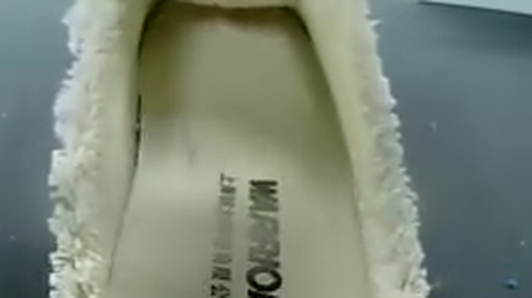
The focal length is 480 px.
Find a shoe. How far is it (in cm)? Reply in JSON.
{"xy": [239, 262], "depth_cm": 11.6}
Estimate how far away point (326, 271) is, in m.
0.11
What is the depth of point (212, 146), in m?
0.13
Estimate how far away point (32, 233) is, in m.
0.15
